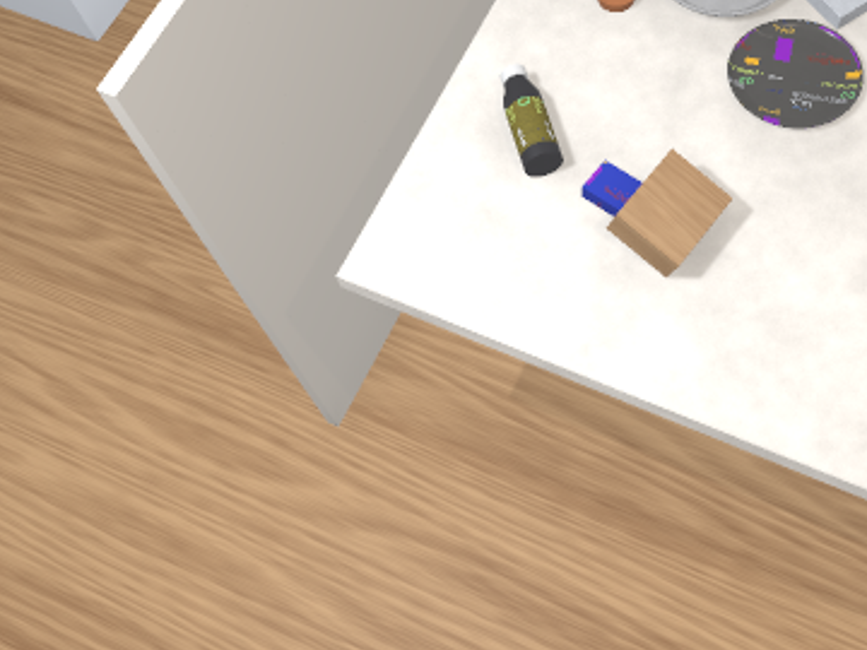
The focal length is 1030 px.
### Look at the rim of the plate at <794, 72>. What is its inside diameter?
About 14.3 cm

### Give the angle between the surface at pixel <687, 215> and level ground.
About 17 deg

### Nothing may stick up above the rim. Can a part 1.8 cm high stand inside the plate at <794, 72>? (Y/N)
N

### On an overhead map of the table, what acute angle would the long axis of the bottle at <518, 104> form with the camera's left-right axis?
About 77 deg

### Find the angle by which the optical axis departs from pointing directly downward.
About 25 deg

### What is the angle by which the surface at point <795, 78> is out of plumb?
About 90 deg

